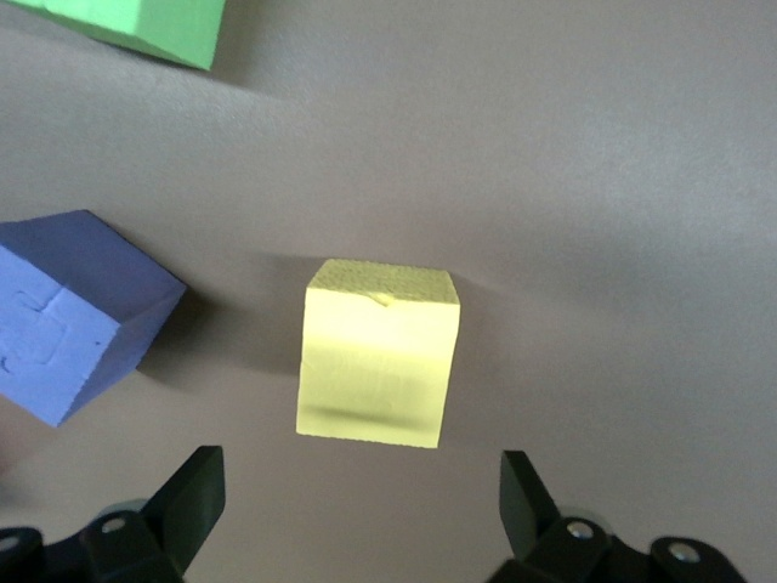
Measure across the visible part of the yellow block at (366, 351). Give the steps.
Real size ≈ 5.7 cm
Endpoints: (304, 345), (450, 360)
Size in pixels = √((450 − 304)² + (360 − 345)²) = 147 px
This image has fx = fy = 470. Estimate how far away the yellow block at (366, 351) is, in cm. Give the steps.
Depth = focal length × real size ÷ size in pixels = 470 × 5.7 ÷ 147 = 18.2 cm
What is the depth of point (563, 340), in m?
0.242
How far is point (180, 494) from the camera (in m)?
0.120
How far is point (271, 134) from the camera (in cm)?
21.6
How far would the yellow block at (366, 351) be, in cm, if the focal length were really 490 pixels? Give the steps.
Depth = focal length × real size ÷ size in pixels = 490 × 5.7 ÷ 147 = 19.0 cm
